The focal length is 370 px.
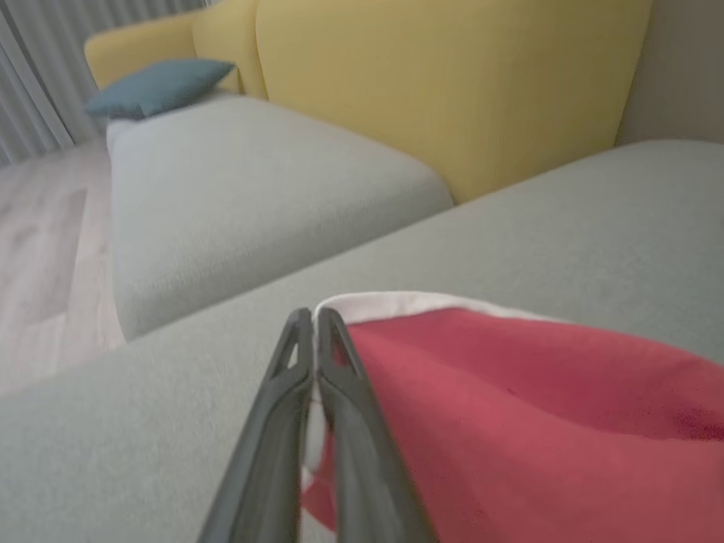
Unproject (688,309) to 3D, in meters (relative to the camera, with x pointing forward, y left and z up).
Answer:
(0.280, -0.229, -0.027)

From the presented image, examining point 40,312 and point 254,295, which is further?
point 40,312

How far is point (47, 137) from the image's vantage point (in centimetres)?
265.9

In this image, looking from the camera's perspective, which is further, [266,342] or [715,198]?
[715,198]

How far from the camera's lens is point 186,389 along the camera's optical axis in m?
0.261

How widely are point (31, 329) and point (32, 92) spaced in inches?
106.45

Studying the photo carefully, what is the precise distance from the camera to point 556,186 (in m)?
0.471

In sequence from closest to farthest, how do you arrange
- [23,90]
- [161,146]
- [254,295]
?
[254,295] → [161,146] → [23,90]

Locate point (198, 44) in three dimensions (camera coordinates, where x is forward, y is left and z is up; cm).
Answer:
(207.1, 95.0, 133.5)

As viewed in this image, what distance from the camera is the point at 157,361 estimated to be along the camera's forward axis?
11.52 inches

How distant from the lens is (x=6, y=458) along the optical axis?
226 millimetres

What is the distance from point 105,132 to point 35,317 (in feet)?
8.638

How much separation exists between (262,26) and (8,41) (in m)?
2.584

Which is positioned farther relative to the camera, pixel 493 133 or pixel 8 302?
pixel 8 302

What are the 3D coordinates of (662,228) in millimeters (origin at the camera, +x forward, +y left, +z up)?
(364, -272, 38)

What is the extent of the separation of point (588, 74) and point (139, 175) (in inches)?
32.61

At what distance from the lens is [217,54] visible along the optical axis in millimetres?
1760

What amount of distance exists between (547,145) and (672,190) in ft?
0.749

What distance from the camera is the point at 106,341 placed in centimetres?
85.4

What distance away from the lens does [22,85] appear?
95.85 inches

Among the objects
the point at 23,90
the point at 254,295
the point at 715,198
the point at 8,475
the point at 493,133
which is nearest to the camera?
the point at 8,475

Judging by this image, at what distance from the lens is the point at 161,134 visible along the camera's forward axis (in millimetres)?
982

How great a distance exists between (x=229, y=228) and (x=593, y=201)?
1.471 feet
